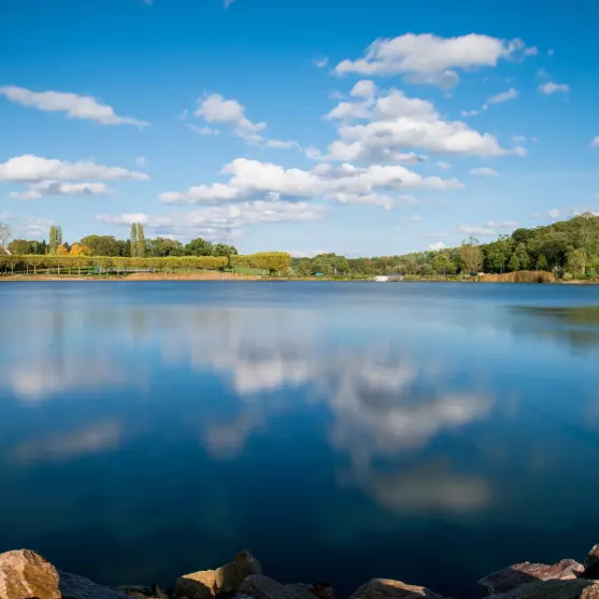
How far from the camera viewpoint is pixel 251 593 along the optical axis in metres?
4.19

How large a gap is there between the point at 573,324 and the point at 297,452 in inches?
1002

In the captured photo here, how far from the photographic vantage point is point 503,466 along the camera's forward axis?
8.35 metres

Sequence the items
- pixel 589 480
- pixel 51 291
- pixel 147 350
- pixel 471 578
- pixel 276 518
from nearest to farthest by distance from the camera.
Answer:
pixel 471 578 < pixel 276 518 < pixel 589 480 < pixel 147 350 < pixel 51 291

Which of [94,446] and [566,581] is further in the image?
[94,446]

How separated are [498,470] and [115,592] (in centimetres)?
550

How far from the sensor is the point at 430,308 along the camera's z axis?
44.4 meters

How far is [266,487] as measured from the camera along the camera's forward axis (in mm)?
7369

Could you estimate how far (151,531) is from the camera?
20.3 feet

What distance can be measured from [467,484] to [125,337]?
17.8m

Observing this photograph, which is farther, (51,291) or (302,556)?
(51,291)

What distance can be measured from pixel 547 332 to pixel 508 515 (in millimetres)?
21067

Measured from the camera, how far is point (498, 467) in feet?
27.2

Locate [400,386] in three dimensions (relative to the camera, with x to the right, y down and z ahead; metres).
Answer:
(2.32, 2.00, 13.86)

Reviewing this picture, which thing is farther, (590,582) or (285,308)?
(285,308)

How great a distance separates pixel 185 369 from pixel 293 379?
3.18 metres

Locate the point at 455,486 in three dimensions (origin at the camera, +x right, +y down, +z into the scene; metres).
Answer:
(1.94, 2.33, 7.48)

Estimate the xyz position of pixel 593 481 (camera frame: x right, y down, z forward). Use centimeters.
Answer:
(384, 238, 787)

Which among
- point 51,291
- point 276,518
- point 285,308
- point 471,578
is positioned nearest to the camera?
point 471,578

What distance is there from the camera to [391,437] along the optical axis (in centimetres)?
961

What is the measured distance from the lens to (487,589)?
4.71m

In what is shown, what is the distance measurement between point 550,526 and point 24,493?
6032mm

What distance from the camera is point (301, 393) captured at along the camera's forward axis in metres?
13.0
